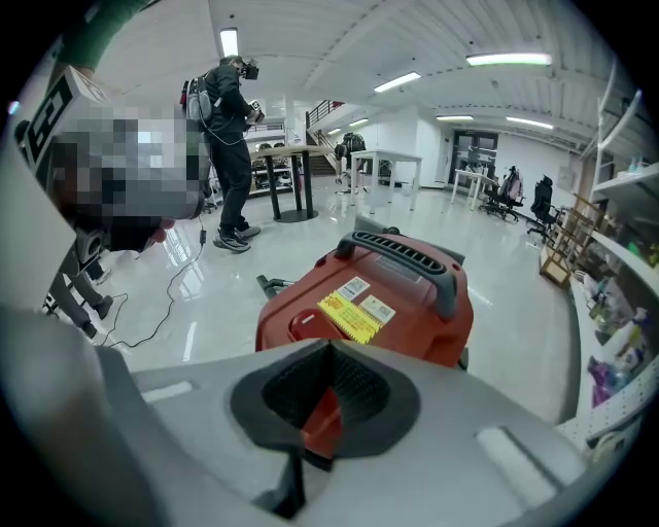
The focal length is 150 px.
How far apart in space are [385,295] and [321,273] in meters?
0.078

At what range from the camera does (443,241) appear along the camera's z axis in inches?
49.14

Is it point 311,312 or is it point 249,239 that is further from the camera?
point 249,239

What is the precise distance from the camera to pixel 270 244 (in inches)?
50.27

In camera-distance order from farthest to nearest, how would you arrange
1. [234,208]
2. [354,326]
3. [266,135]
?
1. [266,135]
2. [234,208]
3. [354,326]

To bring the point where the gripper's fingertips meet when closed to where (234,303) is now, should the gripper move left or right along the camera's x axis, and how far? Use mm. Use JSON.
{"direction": "left", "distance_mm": 492}

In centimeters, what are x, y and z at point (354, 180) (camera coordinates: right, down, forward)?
(36.1, -120.4, 206.1)

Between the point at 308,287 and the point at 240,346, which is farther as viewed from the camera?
the point at 240,346

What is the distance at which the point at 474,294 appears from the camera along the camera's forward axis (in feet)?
2.277

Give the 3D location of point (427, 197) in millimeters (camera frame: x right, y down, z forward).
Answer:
(2384, -1641, 3248)

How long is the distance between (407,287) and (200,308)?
3.211ft

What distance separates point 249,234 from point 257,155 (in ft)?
2.506

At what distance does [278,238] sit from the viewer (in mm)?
1380

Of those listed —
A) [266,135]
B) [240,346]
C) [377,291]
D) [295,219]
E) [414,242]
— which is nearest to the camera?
[377,291]

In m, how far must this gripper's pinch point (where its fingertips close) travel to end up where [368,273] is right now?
0.094

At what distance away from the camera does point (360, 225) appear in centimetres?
38.9

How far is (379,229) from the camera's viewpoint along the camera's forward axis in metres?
0.341

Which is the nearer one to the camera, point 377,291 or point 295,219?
point 377,291

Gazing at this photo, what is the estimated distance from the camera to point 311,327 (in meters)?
0.131

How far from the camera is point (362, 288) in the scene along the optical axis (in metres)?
0.157

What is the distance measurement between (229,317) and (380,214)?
189.5 centimetres

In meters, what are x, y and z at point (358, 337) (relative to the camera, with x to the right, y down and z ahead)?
(0.024, 0.060, 0.121)

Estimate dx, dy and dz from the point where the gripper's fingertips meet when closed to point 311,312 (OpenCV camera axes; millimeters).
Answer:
(-10, -8, 36)

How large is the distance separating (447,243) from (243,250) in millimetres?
1793

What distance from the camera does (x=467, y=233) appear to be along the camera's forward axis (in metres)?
1.438

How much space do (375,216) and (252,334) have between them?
173.7cm

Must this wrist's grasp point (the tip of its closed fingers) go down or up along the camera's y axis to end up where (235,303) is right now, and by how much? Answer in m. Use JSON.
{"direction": "down", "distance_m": 0.148}
